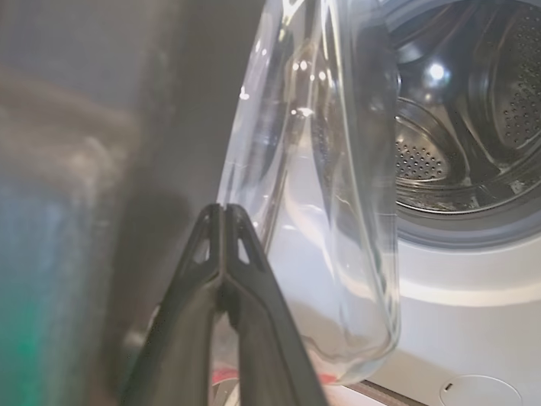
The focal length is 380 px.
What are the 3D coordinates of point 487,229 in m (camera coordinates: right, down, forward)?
(0.276, 0.033, 0.506)

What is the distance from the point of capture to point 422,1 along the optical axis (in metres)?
0.404

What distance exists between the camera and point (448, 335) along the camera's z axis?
58.3cm

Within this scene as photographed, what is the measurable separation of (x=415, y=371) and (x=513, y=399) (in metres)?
0.138

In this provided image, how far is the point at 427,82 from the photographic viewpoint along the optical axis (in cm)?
44.8

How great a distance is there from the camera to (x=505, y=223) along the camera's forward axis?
1.627ft

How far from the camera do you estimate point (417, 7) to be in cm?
40.8

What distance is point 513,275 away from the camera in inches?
20.66

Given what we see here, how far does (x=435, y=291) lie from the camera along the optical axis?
1.862 feet

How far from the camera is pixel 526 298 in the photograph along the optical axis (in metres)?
0.519

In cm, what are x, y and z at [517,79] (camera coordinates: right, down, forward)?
(27.0, -13.5, 42.0)
